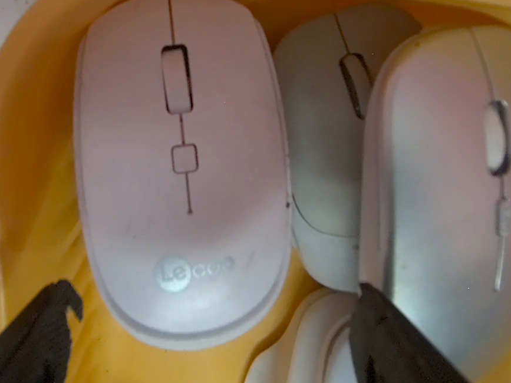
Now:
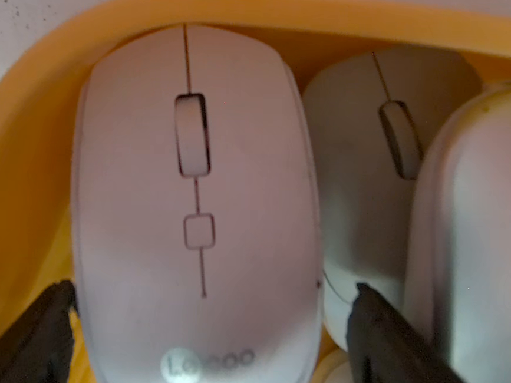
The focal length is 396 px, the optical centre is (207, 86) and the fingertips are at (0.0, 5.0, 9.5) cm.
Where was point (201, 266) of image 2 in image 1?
[187, 188]
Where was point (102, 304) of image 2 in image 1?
[103, 223]
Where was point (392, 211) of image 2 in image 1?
[351, 147]
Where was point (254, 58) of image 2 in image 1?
[229, 14]
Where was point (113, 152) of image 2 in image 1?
[108, 94]
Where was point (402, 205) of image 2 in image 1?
[358, 140]
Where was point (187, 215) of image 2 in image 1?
[173, 146]
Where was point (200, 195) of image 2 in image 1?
[185, 129]
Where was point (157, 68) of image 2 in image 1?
[144, 24]
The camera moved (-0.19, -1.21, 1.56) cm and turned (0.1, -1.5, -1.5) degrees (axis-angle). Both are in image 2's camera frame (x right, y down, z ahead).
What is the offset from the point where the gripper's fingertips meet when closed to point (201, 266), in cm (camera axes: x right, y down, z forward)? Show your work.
Same point in image 1: (187, 188)
Lens distortion: small
Corrected for the turn = (187, 188) rotated by (-0.1, 1.5, 1.5) degrees = (195, 188)
Parallax in y = 188 − 266 = -78 px
Pixels from centre = 188 − 86 = 102 px
Depth = (focal length × move down − pixels from centre × move ahead) ÷ parallax = (396 × (-1.21) − 102 × 1.56) ÷ (-78) = (-479.16 − 159.12) ÷ (-78) = -638.28 ÷ (-78) = 8.2 cm
Right of the camera ≈ -0.1 cm
Down from the camera ≈ 3.5 cm
Offset = (right, down, depth) − fingertips = (-0.1, 3.5, 8.2) − (0.0, 5.0, 9.5) = (-0.1, -1.5, -1.3) cm
Would the fingertips close on that exact spot? no
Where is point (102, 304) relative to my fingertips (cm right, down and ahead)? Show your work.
Same point in image 1: (103, 223)
Lens distortion: small
Corrected for the turn = (103, 223) rotated by (-0.1, 1.5, 1.5) degrees = (110, 220)
Parallax in y = 220 − 304 = -84 px
Pixels from centre = 220 − 86 = 134 px
Depth = (focal length × move down − pixels from centre × move ahead) ÷ parallax = (396 × (-1.21) − 134 × 1.56) ÷ (-84) = (-479.16 − 209.04) ÷ (-84) = -688.2 ÷ (-84) = 8.2 cm
Right of the camera ≈ -2.2 cm
Down from the camera ≈ 4.2 cm
Offset = (right, down, depth) − fingertips = (-2.2, 4.2, 8.2) − (0.0, 5.0, 9.5) = (-2.2, -0.8, -1.3) cm
Would the fingertips close on that exact spot? maybe
